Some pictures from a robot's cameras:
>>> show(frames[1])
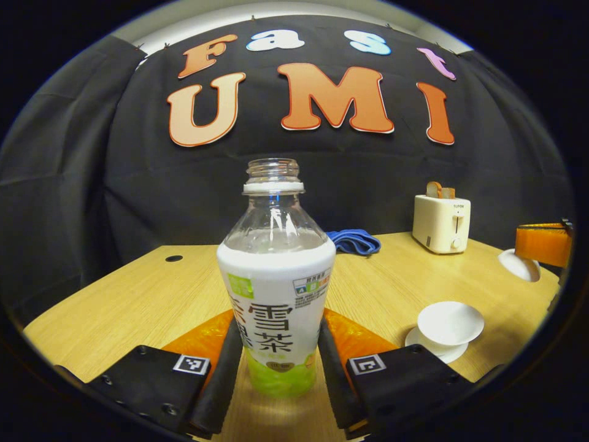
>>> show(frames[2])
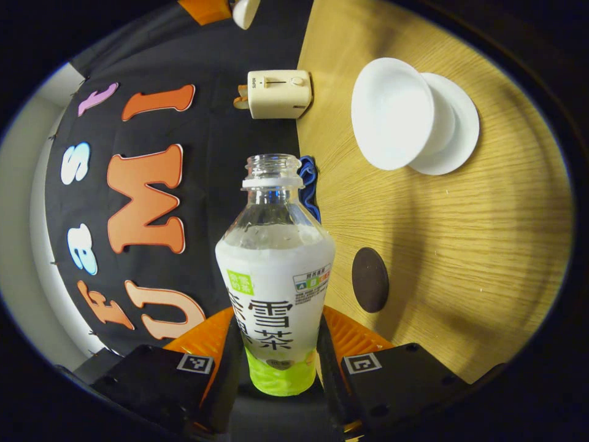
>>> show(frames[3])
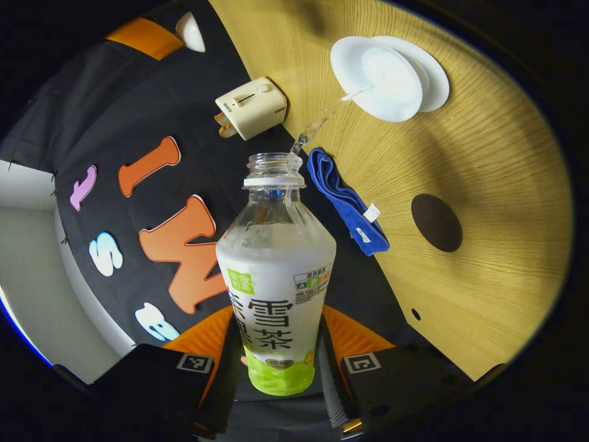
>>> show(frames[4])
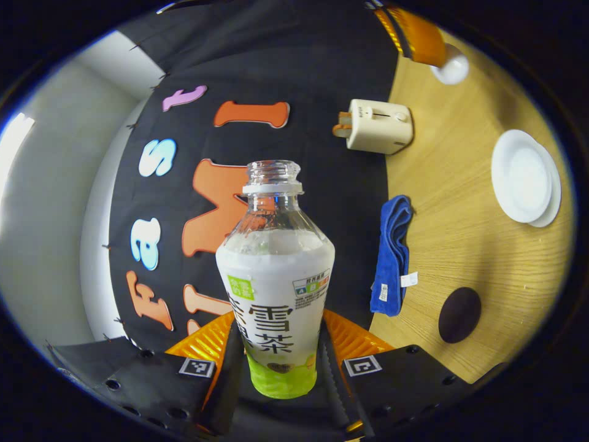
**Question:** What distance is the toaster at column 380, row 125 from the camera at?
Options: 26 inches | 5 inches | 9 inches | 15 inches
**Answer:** 15 inches

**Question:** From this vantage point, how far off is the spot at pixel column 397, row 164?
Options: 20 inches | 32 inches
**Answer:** 20 inches

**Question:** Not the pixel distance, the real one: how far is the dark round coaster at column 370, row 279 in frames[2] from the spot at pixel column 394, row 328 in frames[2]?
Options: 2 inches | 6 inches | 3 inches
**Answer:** 3 inches

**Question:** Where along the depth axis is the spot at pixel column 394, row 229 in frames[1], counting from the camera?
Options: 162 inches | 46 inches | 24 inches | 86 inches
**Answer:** 24 inches

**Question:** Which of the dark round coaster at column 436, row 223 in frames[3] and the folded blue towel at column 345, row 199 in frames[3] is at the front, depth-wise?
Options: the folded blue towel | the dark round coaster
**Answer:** the dark round coaster

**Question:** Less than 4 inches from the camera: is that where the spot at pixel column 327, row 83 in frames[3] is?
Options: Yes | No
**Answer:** No

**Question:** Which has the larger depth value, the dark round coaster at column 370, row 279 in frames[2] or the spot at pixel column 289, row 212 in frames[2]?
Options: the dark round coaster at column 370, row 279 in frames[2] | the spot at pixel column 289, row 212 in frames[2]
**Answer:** the dark round coaster at column 370, row 279 in frames[2]

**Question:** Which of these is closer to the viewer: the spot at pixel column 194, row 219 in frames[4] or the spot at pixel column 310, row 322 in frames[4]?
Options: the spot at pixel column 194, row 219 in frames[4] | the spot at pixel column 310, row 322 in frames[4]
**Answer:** the spot at pixel column 310, row 322 in frames[4]

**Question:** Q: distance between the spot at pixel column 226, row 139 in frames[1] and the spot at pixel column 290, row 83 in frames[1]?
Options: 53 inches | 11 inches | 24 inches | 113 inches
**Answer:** 11 inches

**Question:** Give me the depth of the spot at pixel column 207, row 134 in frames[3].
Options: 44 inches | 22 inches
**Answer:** 22 inches

